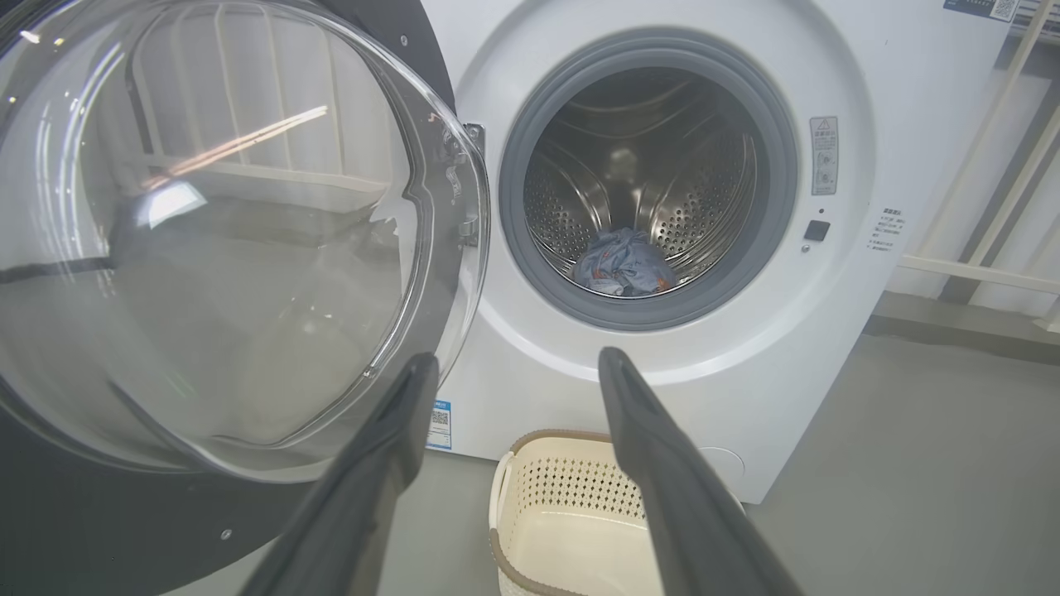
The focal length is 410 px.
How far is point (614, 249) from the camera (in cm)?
62.1
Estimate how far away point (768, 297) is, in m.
0.472
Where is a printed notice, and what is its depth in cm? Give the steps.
Position in the image: (822, 125)
Edges: (824, 117), (825, 194)
Size in the image = √((825 − 824)² + (194 − 117)²) = 77 px
Real size ≈ 7.7 cm
Distance from the camera = focal length × real size ÷ size in the image = 410 × 7.7 ÷ 77 = 41.0 cm
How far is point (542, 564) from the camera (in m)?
0.524
